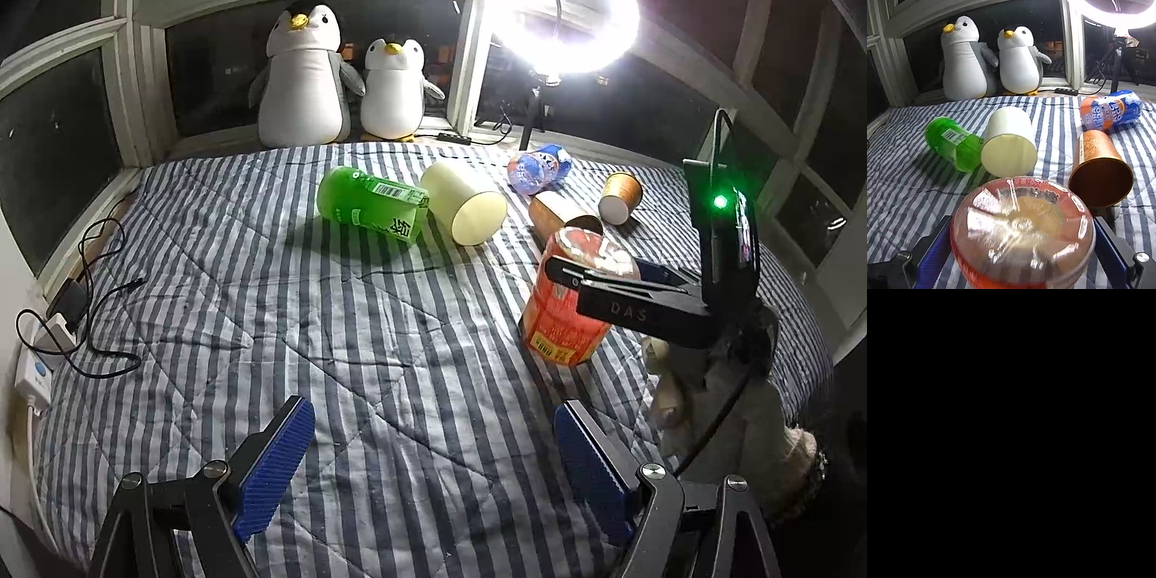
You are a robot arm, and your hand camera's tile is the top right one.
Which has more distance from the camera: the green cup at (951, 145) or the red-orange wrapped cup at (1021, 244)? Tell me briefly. The green cup.
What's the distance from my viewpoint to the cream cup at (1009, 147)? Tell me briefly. Maybe 23.4 centimeters.
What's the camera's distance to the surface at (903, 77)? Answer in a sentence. The depth is 70.5 centimeters.
